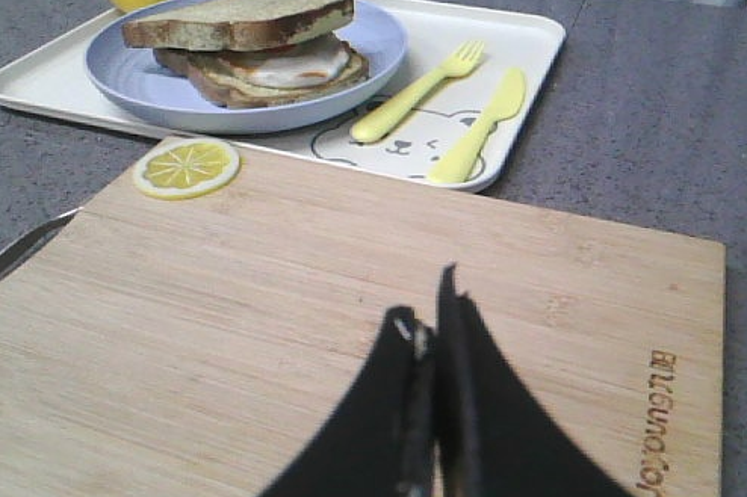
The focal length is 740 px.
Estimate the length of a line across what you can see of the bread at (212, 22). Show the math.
Actual size ~ 16.8 cm
Edge pixels: (122, 28), (353, 15)
Size in pixels = sqrt((353 - 122)**2 + (28 - 15)**2) = 231 px
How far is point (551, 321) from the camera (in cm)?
33.2
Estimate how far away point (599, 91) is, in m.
0.540
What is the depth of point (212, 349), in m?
0.322
